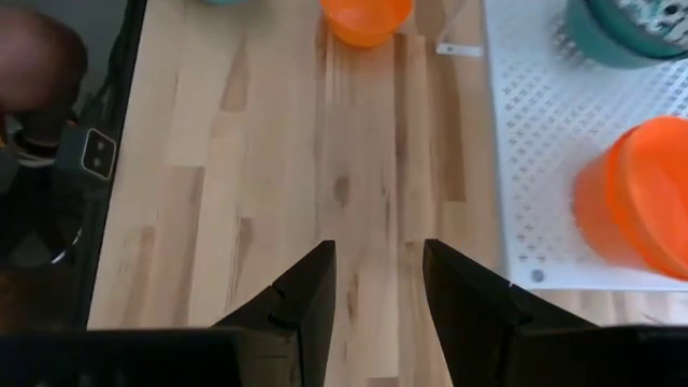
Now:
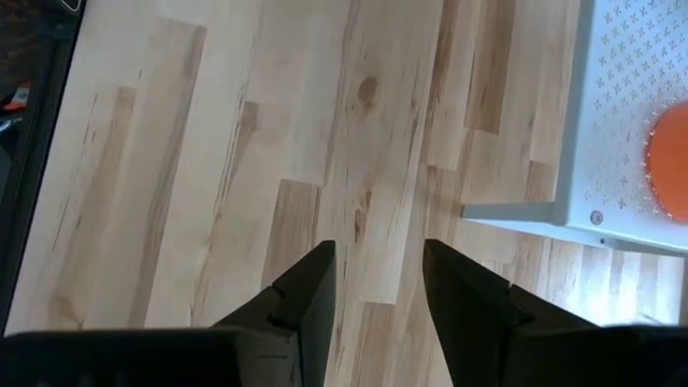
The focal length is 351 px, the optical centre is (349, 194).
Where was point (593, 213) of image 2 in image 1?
[534, 272]
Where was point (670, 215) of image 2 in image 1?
[610, 261]
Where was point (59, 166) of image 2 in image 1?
[101, 298]
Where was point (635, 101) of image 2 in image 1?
[551, 167]
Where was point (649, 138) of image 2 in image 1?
[573, 194]
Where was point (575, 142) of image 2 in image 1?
[503, 213]
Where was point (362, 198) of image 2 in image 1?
[351, 281]
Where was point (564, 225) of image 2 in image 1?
hidden
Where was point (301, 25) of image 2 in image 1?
[278, 147]
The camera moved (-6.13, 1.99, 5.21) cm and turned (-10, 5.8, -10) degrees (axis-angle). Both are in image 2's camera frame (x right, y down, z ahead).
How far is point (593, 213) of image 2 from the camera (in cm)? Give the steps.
In image 1: (534, 272)
Lens distortion: small
Corrected for the turn = (534, 272) rotated by (10, -5.8, 10) degrees = (477, 233)
Parallax in x = 477 - 593 = -116 px
Pixels from centre = 477 - 349 = 128 px
Depth = (focal length × move right - pixels from centre × move ahead) / parallax = (351 × (-6.13) - 128 × 5.21) / (-116) = (-2151.63 - 666.88) / (-116) = -2818.51 / (-116) = 24.3 cm
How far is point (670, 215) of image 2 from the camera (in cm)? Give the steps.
In image 1: (610, 261)
Lens distortion: small
Corrected for the turn = (610, 261) rotated by (10, -5.8, 10) degrees = (544, 234)
Parallax in x = 544 - 670 = -126 px
Pixels from centre = 544 - 349 = 195 px
Depth = (focal length × move right - pixels from centre × move ahead) / parallax = (351 × (-6.13) - 195 × 5.21) / (-126) = (-2151.63 - 1015.95) / (-126) = -3167.58 / (-126) = 25.1 cm
